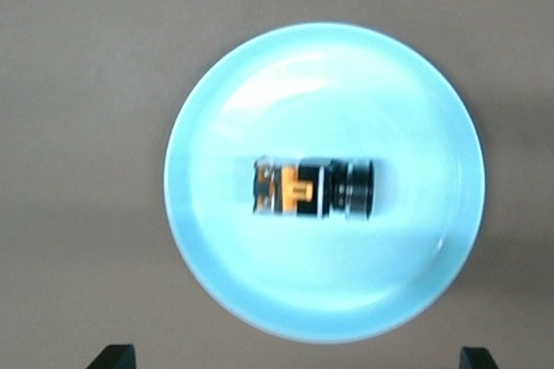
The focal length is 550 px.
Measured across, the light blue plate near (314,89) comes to nineteen centimetres.
